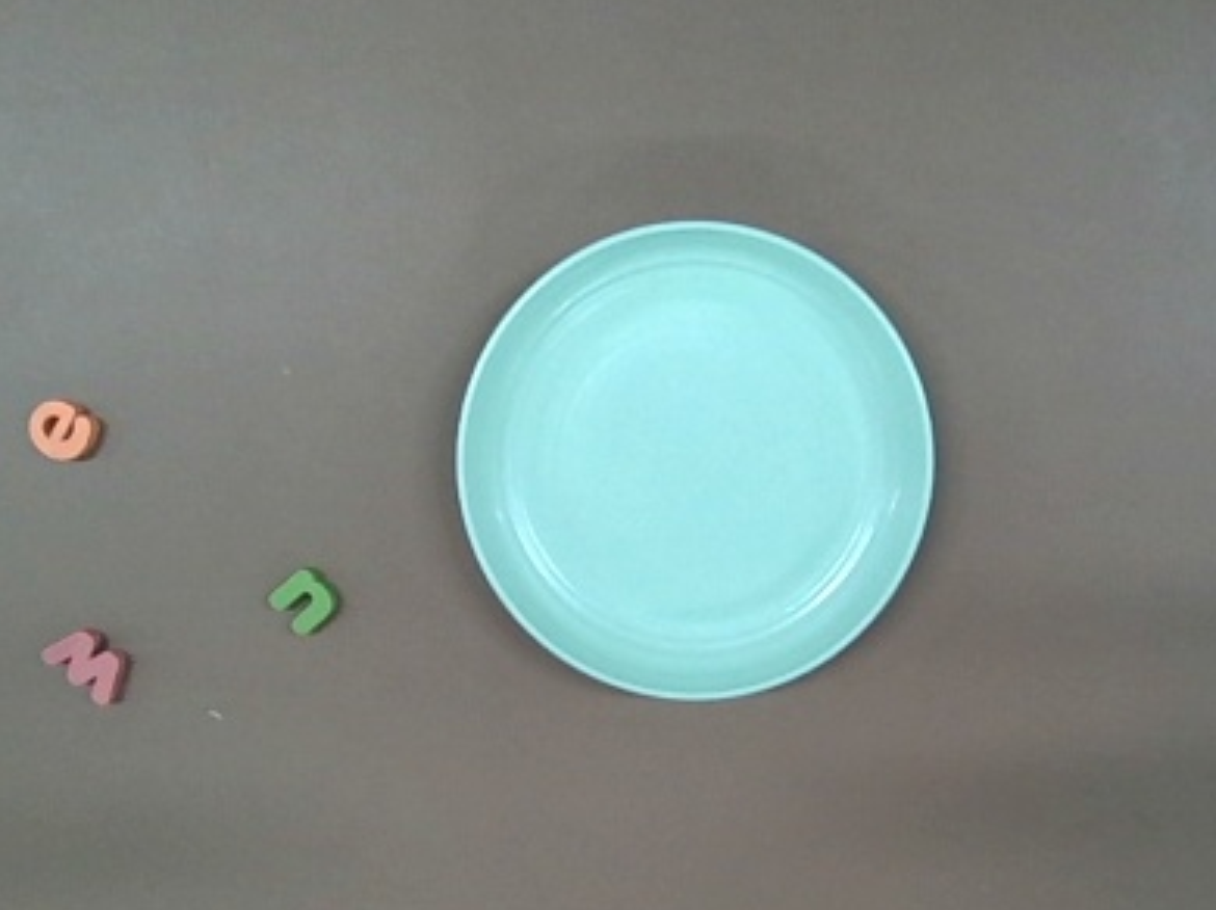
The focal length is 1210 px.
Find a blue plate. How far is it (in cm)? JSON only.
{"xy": [696, 450], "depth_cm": 52.2}
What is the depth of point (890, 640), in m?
0.544
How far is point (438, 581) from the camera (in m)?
0.539
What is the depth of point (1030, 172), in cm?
50.0
